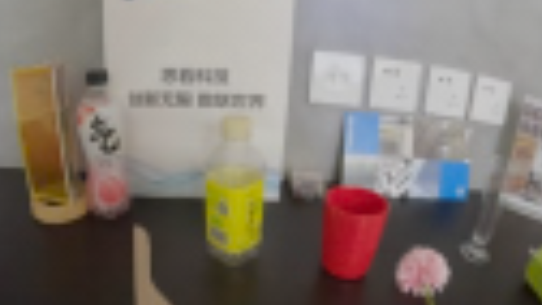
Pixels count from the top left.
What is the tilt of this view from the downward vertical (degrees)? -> 69 deg
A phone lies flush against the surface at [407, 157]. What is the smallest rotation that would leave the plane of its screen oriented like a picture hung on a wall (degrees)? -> 20 deg
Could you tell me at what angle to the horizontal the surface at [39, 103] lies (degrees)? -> 89 deg
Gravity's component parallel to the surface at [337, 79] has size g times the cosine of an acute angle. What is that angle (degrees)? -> 1 deg
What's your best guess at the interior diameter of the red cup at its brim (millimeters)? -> 60 mm
